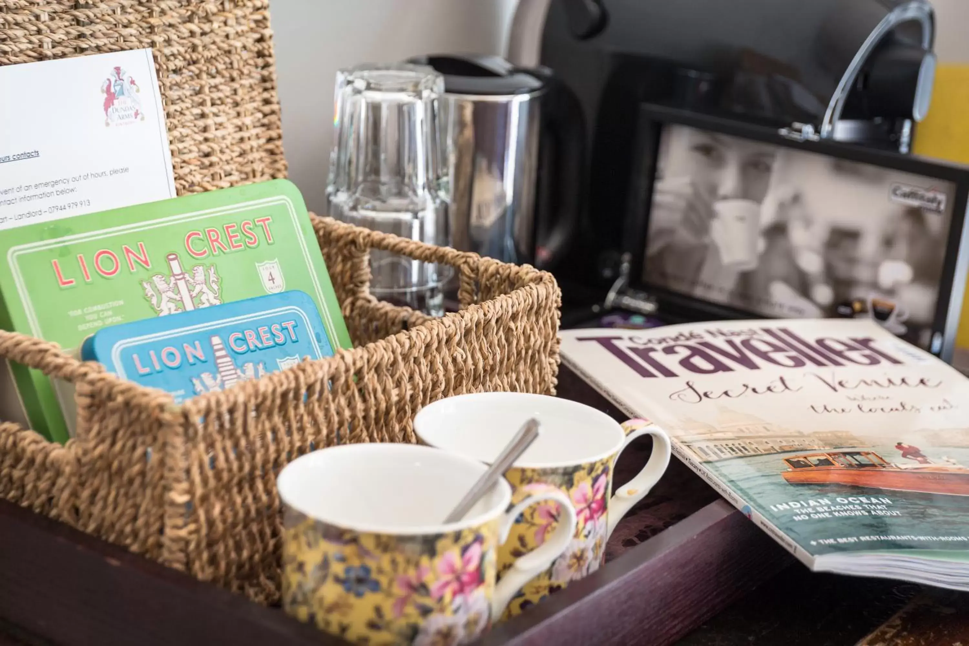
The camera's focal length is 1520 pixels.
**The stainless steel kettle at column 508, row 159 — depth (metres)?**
The camera is 0.935 meters from the stainless steel kettle at column 508, row 159.

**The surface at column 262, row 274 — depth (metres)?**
The camera is 0.755 meters from the surface at column 262, row 274.

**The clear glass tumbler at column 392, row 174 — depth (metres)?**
The camera is 0.875 meters from the clear glass tumbler at column 392, row 174.

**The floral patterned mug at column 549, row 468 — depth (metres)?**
The camera is 0.628 meters from the floral patterned mug at column 549, row 468.

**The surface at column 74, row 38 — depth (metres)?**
The camera is 0.722 meters from the surface at column 74, row 38.

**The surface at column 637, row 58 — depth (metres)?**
The camera is 0.979 meters from the surface at column 637, row 58.

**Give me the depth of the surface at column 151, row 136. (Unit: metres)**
I'd say 0.753 meters.

